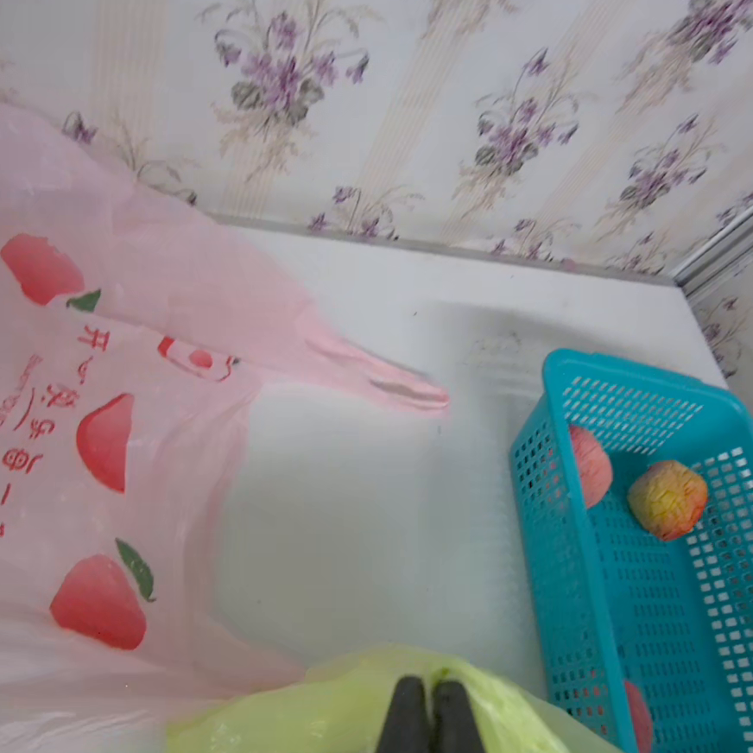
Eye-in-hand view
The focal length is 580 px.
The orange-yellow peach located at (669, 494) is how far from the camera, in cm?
53.9 cm
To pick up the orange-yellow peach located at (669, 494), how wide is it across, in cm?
6.7 cm
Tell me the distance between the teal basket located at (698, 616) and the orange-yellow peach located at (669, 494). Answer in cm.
11.7 cm
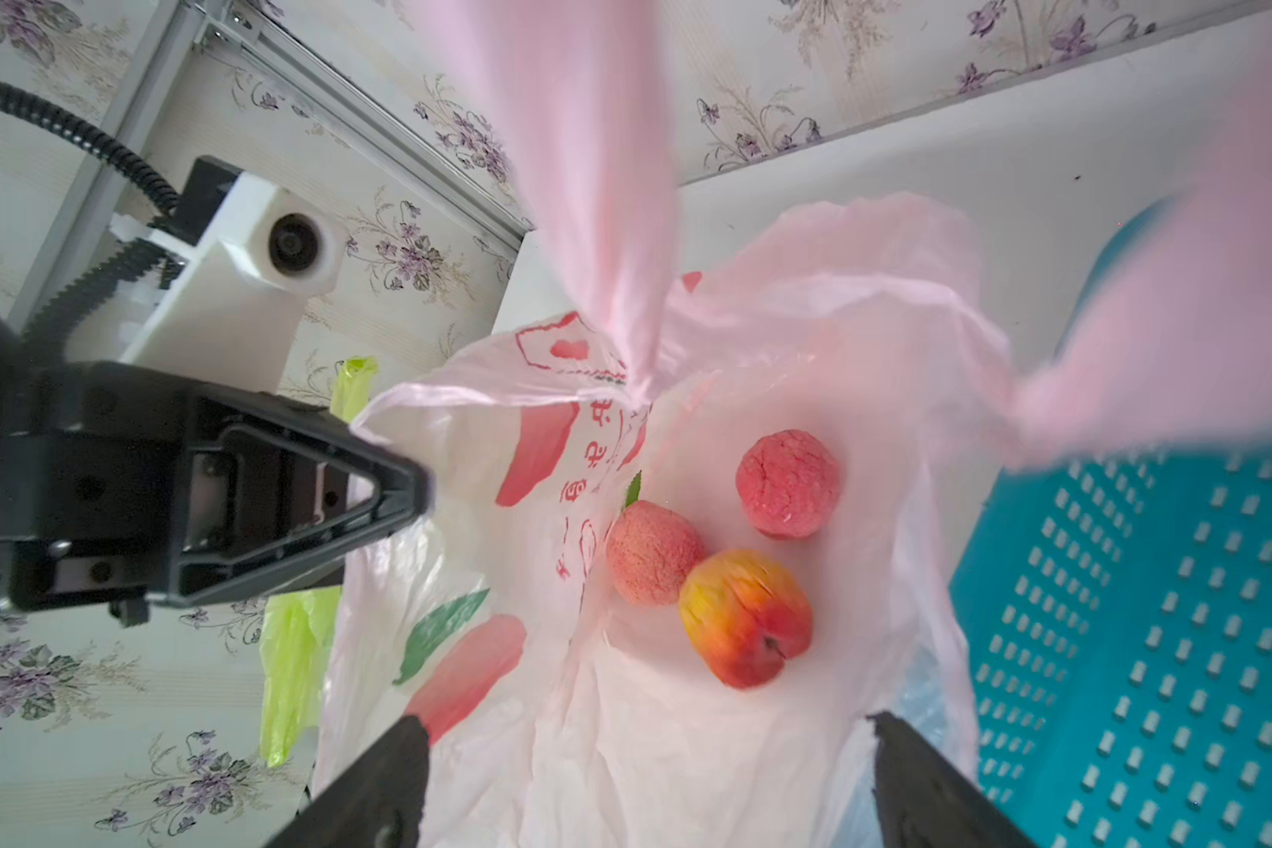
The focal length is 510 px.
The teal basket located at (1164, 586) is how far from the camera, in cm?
21.8 cm
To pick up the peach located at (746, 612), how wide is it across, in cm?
6.3 cm
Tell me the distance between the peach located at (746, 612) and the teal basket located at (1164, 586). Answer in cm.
17.6 cm
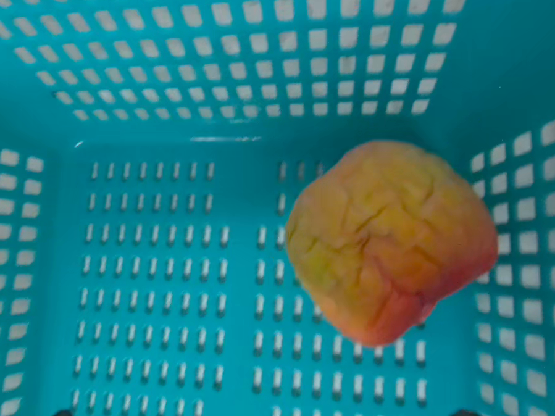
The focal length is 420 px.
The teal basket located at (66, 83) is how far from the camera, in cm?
18.1 cm
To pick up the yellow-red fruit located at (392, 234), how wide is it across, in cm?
6.3 cm
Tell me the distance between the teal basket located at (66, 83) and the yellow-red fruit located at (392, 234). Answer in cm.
14.7 cm
